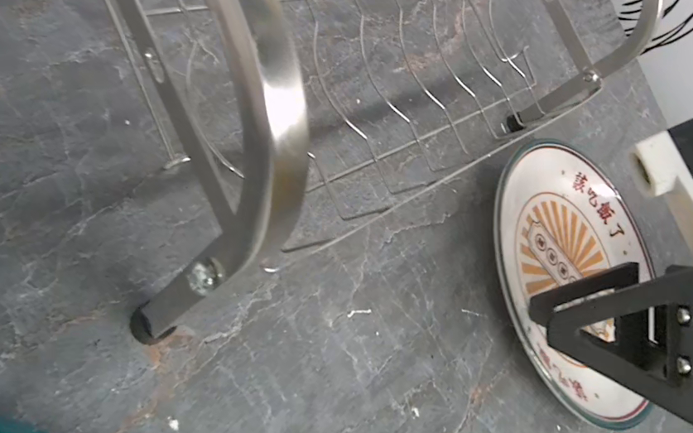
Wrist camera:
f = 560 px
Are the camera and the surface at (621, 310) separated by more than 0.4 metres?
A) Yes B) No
B
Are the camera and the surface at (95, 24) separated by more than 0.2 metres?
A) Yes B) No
A
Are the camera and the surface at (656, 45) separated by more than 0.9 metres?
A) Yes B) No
B
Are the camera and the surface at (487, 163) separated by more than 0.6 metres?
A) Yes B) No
B
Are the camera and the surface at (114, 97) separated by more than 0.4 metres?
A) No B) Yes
A
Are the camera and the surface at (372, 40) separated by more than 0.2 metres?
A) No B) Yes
B
